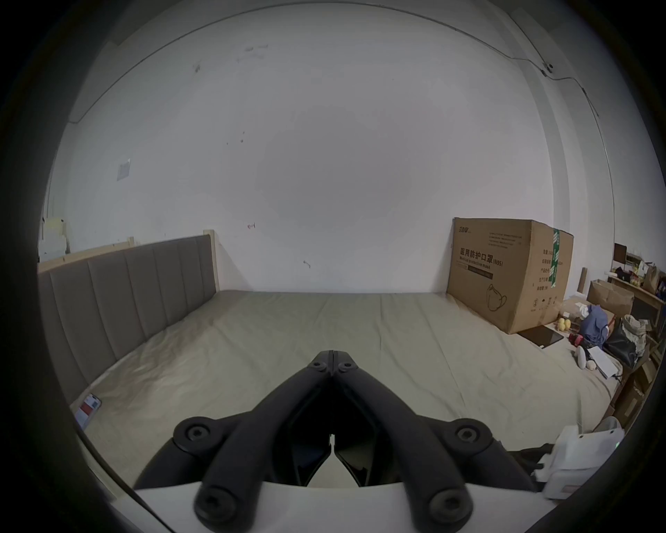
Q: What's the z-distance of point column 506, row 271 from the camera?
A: 26.0 in
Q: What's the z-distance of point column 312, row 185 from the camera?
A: 40.9 in
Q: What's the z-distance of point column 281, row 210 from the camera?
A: 41.9 in
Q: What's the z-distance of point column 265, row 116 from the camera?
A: 36.6 in
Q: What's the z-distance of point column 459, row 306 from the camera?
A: 36.8 in
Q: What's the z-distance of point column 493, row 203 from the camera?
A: 42.0 in
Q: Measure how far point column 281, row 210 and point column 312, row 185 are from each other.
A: 8.9 in
